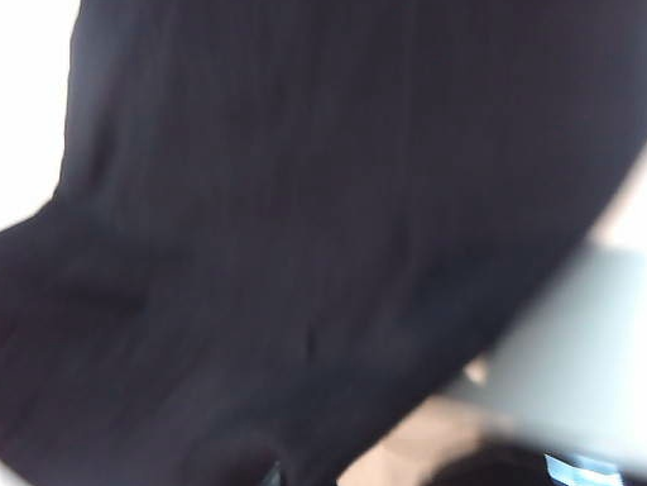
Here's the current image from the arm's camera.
**Report the depth value at pixel [85, 408].
A: 23 inches
B: 14 inches
C: 61 inches
D: 37 inches**
B: 14 inches

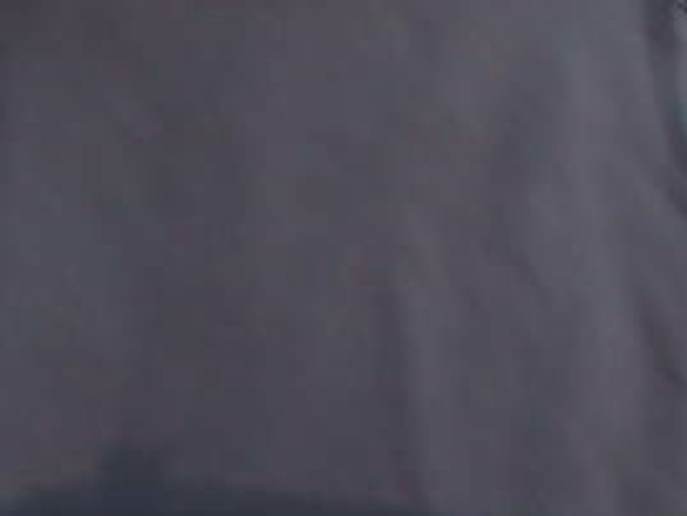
**Report the depth value at pixel [376, 103].
A: 18 inches
B: 10 inches
C: 5 inches
D: 33 inches**
B: 10 inches

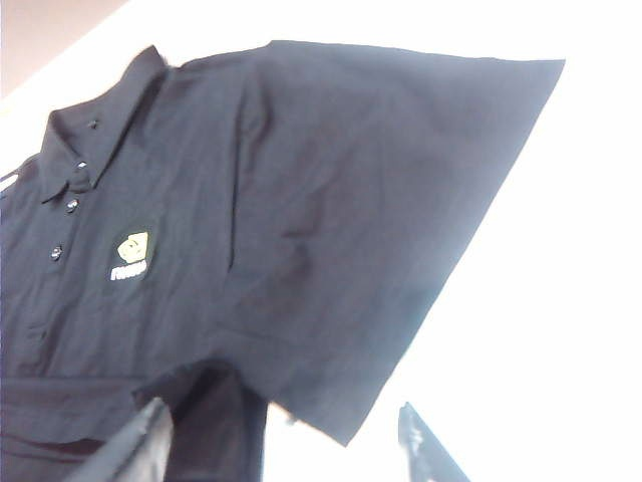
**Report the depth value at pixel [303, 306].
A: 6 inches
B: 9 inches**
B: 9 inches

